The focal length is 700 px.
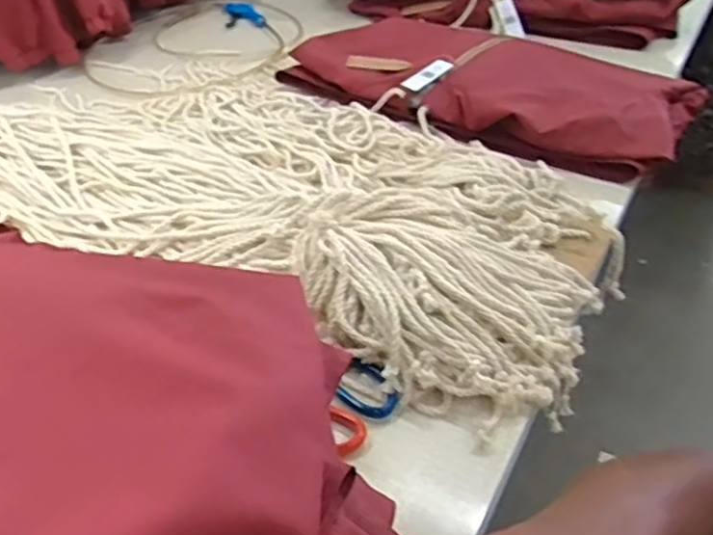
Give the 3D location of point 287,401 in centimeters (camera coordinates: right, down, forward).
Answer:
(-3.5, 6.8, 35.8)

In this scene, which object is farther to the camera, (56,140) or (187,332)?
(56,140)

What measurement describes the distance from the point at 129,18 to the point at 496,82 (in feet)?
2.58

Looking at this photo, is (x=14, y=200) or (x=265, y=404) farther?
(x=14, y=200)

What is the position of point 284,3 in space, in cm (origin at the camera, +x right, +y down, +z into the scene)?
(-15.8, -57.9, 152.5)

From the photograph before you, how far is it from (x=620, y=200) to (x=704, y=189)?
1693mm

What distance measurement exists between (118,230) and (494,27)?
936 mm

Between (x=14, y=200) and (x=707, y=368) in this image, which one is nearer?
(x=14, y=200)

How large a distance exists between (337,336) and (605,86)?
2.241 feet

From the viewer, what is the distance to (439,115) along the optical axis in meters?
1.06

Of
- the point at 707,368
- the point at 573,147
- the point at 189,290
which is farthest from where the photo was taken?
the point at 707,368

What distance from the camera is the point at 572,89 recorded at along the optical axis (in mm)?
1085

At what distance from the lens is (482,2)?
1.44m

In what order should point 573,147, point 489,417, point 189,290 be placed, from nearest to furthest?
point 189,290 → point 489,417 → point 573,147

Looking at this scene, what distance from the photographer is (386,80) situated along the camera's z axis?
1.12m

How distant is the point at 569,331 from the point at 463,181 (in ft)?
0.79

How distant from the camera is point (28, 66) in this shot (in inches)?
46.97

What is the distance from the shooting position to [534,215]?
0.84 metres

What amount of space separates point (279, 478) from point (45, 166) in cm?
71.9

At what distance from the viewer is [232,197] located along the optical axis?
83.6 centimetres

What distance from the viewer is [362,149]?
38.87 inches

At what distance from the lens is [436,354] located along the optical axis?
63.6 cm

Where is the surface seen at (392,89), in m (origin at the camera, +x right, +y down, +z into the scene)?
(0.054, -0.272, 1.079)
